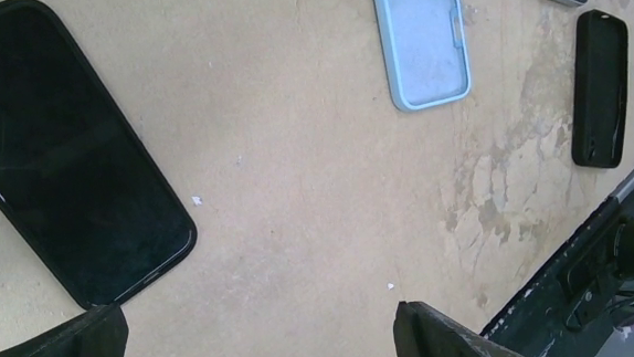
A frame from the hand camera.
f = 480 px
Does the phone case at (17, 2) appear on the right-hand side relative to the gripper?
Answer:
No
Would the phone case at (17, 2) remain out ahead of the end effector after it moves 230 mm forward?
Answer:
No
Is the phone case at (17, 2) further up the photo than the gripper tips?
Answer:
Yes
